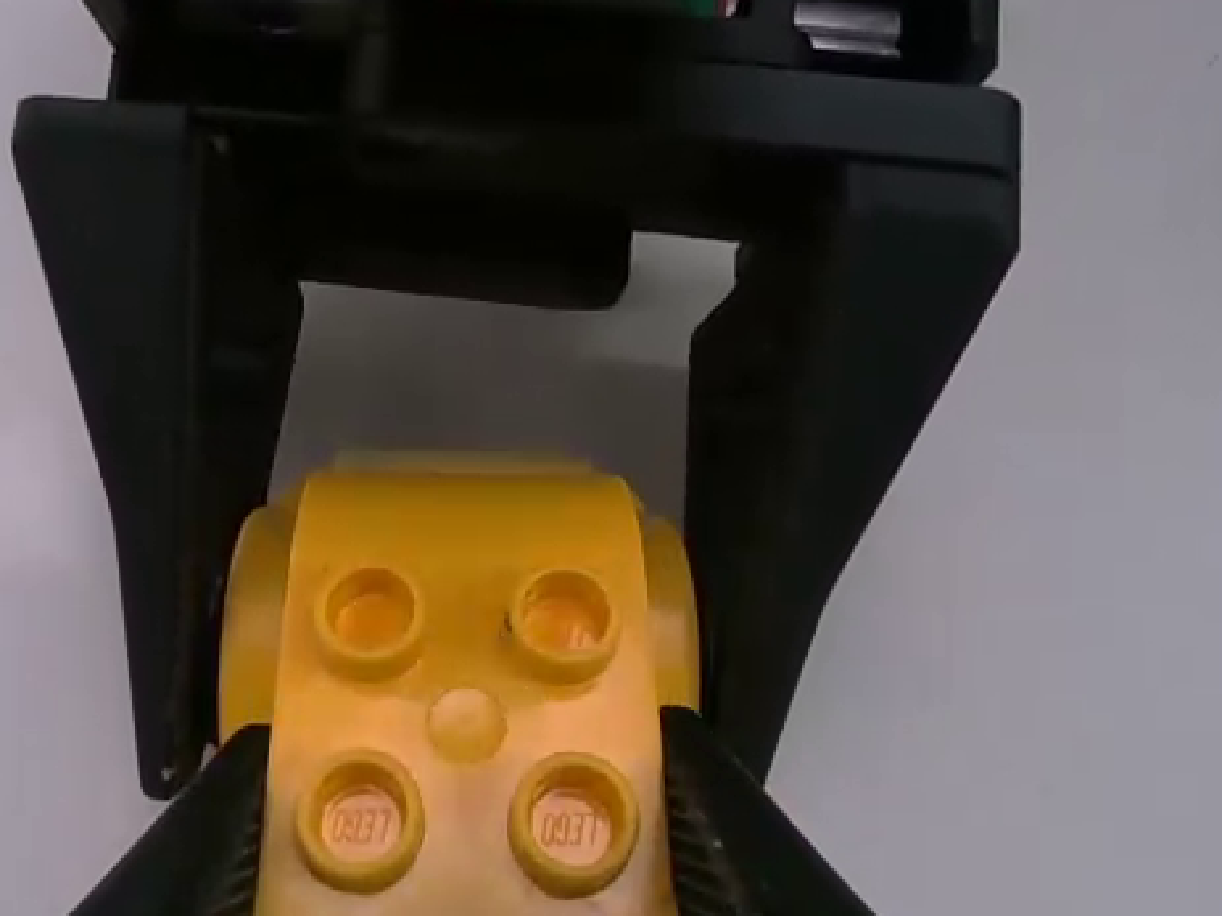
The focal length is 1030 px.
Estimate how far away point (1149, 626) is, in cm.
15.2
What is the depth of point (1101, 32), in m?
0.238
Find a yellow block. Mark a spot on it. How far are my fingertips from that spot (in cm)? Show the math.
Where the fingertips would meet: at (466, 777), depth ≈ 9.5 cm
Yellow block: at (457, 642), depth ≈ 9.0 cm
Forward = object depth - fingertip depth = 9.0 - 9.5 = -0.5 cm
Right of the fingertips ≈ -0.1 cm
Down from the fingertips ≈ -1.4 cm
Distance = sqrt(forward^2 + right^2 + down^2) = sqrt((-0.5)^2 + (-0.1)^2 + (-1.4)^2) = 1.5 cm
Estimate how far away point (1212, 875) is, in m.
0.132
